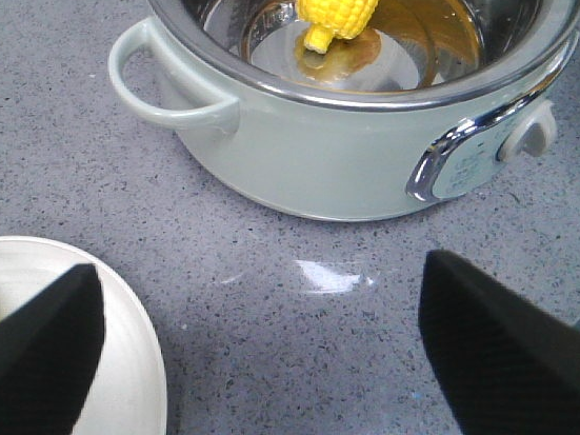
Measured from the fingertips, the pot is 135mm away.
The forward distance from the fingertips along the gripper's pointing direction to the white plate near (10, 269) is 165mm.
From the hand's current position, the white plate near (10, 269) is to the left.
